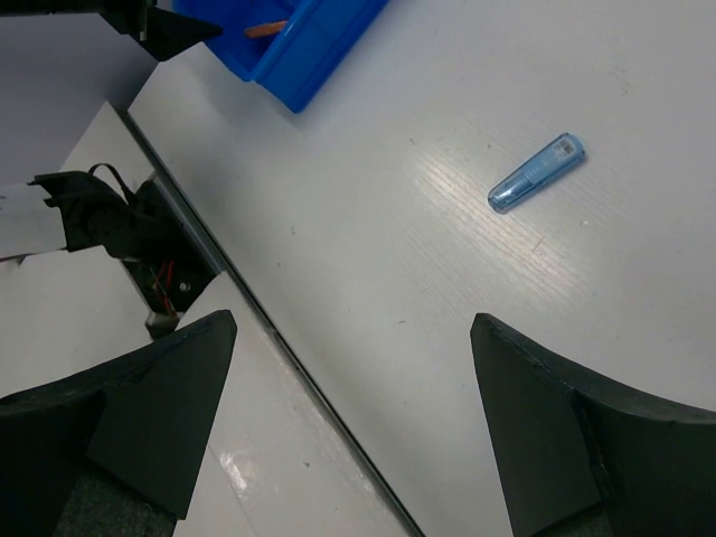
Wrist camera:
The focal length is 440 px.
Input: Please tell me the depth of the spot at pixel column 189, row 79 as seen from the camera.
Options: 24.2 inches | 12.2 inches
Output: 24.2 inches
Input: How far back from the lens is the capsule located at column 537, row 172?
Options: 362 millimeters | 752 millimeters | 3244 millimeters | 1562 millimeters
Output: 362 millimeters
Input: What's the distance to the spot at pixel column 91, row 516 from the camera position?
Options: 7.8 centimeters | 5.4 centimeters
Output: 7.8 centimeters
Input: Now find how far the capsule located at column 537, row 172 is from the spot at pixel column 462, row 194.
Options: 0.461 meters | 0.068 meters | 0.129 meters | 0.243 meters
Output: 0.068 meters
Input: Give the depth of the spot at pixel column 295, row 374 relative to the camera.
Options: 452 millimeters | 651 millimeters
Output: 452 millimeters
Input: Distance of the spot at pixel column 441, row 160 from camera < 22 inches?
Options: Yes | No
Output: Yes
